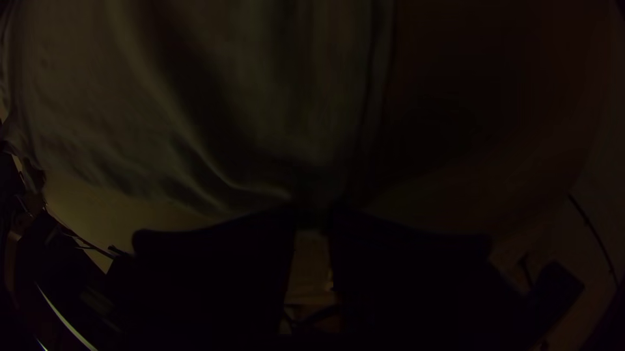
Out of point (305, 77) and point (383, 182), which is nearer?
point (305, 77)

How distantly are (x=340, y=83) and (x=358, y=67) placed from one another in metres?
0.01

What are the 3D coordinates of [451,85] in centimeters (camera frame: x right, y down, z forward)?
(6.4, -2.9, 8.5)

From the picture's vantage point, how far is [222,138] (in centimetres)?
10.2

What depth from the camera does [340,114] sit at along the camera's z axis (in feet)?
0.31

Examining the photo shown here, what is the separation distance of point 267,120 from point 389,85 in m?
0.06

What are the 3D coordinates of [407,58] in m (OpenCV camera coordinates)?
(0.040, -0.037, 0.081)

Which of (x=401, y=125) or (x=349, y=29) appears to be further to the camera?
(x=401, y=125)

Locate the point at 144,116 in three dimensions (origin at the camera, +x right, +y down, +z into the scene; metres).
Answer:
(-0.091, -0.018, 0.096)

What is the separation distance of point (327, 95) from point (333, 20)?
0.03 m

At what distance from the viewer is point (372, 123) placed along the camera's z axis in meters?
0.10

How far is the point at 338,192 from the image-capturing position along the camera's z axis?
107 millimetres

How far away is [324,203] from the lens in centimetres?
10.2

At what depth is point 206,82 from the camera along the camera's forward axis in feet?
0.29

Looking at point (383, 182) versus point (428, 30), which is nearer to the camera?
point (428, 30)

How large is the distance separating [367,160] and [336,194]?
0.02 metres

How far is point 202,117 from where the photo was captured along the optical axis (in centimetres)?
9.6

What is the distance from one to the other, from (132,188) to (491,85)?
0.24m

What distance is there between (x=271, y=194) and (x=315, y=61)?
6.1 cm

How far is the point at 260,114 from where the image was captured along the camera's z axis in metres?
0.10

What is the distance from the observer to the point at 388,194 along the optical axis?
0.393 feet
